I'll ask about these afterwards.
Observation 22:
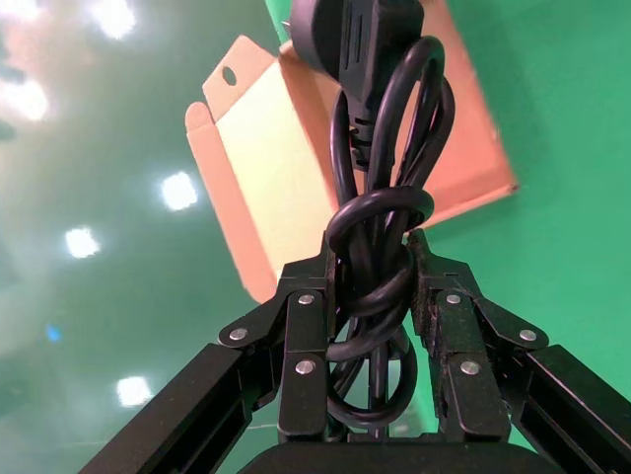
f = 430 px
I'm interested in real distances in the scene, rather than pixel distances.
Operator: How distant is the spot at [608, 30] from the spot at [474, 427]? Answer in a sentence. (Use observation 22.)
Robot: distance from the spot at [474, 427] to the spot at [608, 30] is roughly 41.4 cm
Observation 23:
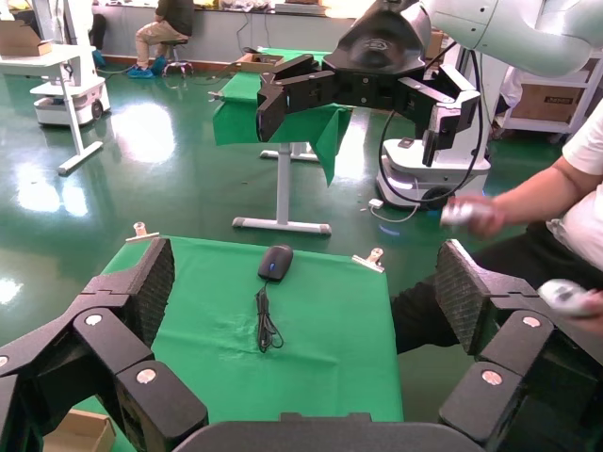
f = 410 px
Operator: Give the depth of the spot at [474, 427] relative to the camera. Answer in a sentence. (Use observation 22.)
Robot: The spot at [474, 427] sits 8.0 cm from the camera.
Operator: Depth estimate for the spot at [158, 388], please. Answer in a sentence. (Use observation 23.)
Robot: From where the picture was taken, the spot at [158, 388] is about 8.2 cm away.
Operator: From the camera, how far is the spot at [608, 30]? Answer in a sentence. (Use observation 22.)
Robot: The range from the camera to the spot at [608, 30] is 35.3 cm.
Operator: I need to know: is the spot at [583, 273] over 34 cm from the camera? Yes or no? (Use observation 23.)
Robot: yes
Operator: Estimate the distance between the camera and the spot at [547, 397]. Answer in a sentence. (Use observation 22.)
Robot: From the lens, the spot at [547, 397] is about 9.6 cm away.
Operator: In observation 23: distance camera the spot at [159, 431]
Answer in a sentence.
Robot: From the look of it, the spot at [159, 431] is 7.3 cm from the camera.
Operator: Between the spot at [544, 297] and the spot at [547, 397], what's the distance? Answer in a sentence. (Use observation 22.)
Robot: Measured in 3D, the distance from the spot at [544, 297] to the spot at [547, 397] is 36.8 cm.
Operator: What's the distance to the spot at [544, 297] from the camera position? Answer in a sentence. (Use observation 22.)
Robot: The distance from the camera to the spot at [544, 297] is 41.8 cm.
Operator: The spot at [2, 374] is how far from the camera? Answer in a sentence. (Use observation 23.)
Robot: The spot at [2, 374] is at a depth of 8.4 cm.
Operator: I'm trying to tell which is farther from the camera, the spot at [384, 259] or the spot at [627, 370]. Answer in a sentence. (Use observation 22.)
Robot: Comparing how far the spot at [384, 259] and the spot at [627, 370] are from the camera, the farther is the spot at [627, 370].
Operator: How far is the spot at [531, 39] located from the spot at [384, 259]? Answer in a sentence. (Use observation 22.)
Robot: In the real scene, the spot at [531, 39] and the spot at [384, 259] are separated by 35.3 cm, point to point.
